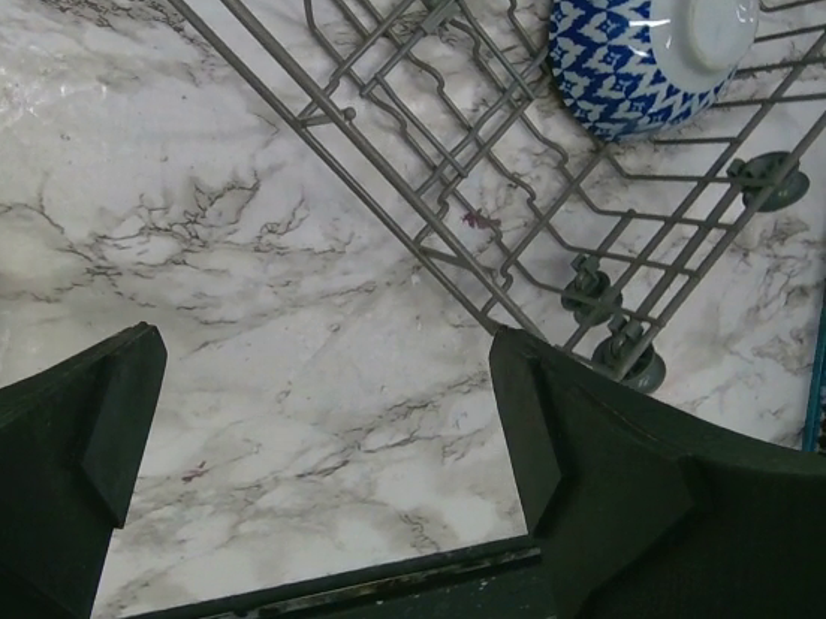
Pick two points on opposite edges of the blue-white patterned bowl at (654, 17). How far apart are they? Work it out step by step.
Physical size ≈ 9.8 cm
Edge pixels: (549, 31), (754, 31)
Apparent size = 754 - 549 = 205 px
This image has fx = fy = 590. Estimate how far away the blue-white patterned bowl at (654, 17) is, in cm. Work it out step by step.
Depth = focal length * physical size / apparent size = 590 * 9.8 / 205 = 28.2 cm
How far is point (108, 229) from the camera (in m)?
0.264
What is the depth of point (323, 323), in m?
0.309
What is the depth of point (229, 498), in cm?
30.9
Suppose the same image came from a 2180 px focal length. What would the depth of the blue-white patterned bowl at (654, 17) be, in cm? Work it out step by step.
Depth = focal length * physical size / apparent size = 2180 * 9.8 / 205 = 104.2 cm
